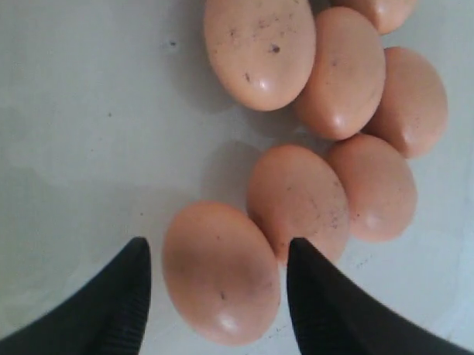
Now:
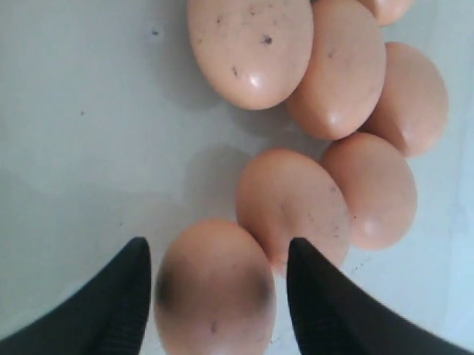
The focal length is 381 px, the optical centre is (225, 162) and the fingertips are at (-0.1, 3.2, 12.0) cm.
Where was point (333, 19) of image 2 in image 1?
[336, 30]
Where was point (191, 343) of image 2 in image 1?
[200, 308]
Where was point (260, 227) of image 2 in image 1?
[267, 217]
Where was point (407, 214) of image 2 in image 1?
[407, 211]
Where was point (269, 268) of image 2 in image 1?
[274, 254]
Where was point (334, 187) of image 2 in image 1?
[336, 182]
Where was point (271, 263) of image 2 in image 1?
[275, 250]
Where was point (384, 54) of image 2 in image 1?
[384, 61]
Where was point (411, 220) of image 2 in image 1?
[411, 216]
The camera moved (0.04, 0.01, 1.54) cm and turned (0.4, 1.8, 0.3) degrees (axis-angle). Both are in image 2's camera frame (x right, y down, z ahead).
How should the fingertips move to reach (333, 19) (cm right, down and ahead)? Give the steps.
Match in image 1: (336, 30)
Lens distortion: small, but the shift is too small to rely on once the turn is undone
Estimated depth ≈ 13.7 cm
Right of the camera = (x − centre x) × depth ÷ focal length = (333 − 225) × 13.7 ÷ 381 = 3.9 cm
Down from the camera = (y − centre y) × depth ÷ focal length = (19 − 162) × 13.7 ÷ 381 = -5.1 cm
Offset = (right, down, depth) − fingertips = (3.9, -5.1, 13.7) − (-0.1, 3.2, 12.0) = (4.0, -8.3, 1.7) cm
Between the fingers? no
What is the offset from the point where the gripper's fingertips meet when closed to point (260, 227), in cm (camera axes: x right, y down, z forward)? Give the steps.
Match in image 1: (267, 217)
Lens distortion: small
Corrected for the turn = (267, 217) rotated by (-0.4, -1.8, -0.3) degrees = (255, 219)
Parallax in y = 219 − 227 = -8 px, too small to triangulate
Estimated depth ≈ 13.4 cm
Right of the camera = (x − centre x) × depth ÷ focal length = (260 − 225) × 13.4 ÷ 381 = 1.2 cm
Down from the camera = (y − centre y) × depth ÷ focal length = (227 − 162) × 13.4 ÷ 381 = 2.3 cm
Offset = (right, down, depth) − fingertips = (1.2, 2.3, 13.4) − (-0.1, 3.2, 12.0) = (1.3, -0.9, 1.4) cm
Between the fingers? no
